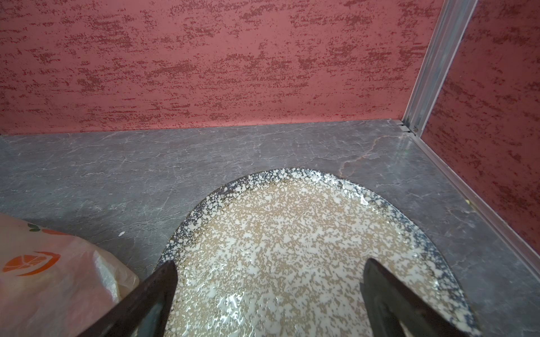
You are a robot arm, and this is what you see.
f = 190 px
In this image, the round speckled grey plate @ (287, 223) sits on the gripper's right.
The forward offset of the round speckled grey plate @ (287, 223) from the gripper's fingertips along the tool axis is 4.5 in.
